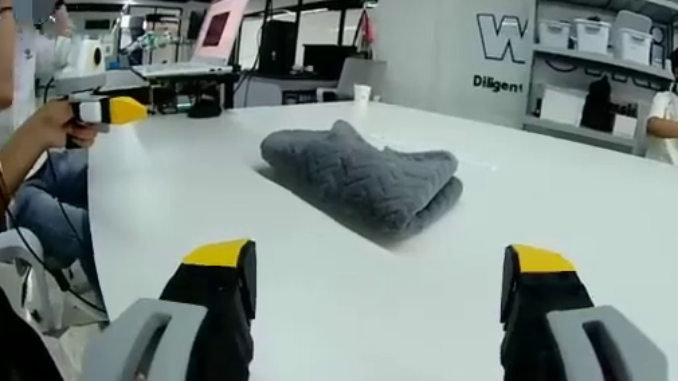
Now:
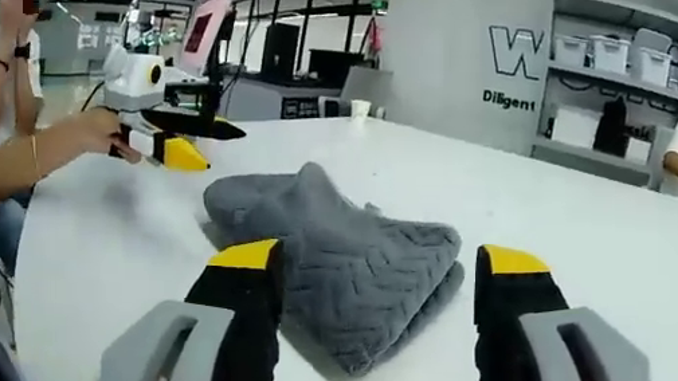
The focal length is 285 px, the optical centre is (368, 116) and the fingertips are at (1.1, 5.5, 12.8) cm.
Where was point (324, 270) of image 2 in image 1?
[370, 168]
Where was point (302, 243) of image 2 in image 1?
[352, 156]
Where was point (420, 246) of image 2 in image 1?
[428, 161]
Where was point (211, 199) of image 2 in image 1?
[268, 147]
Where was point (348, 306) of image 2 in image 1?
[389, 186]
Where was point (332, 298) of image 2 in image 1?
[378, 182]
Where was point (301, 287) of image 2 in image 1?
[356, 180]
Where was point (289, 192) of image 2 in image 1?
[329, 136]
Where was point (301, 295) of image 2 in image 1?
[357, 185]
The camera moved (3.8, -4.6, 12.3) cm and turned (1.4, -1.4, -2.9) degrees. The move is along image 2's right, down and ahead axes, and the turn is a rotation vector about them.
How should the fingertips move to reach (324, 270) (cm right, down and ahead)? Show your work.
Same point in image 1: (370, 168)
Lens distortion: too large to triangulate
Depth ≈ 17.9 cm
Right of the camera ≈ -3.1 cm
Down from the camera ≈ 10.9 cm
From the fingertips = (right, down, depth) − fingertips = (-3.1, 10.9, 17.9) − (1.1, 5.5, 12.8) = (-4.2, 5.4, 5.1) cm
Between the fingers? no
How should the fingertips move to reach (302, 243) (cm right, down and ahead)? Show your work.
Same point in image 1: (352, 156)
Lens distortion: too large to triangulate
Depth ≈ 20.1 cm
Right of the camera ≈ -5.1 cm
Down from the camera ≈ 9.8 cm
From the fingertips = (right, down, depth) − fingertips = (-5.1, 9.8, 20.1) − (1.1, 5.5, 12.8) = (-6.2, 4.3, 7.3) cm
Between the fingers? no
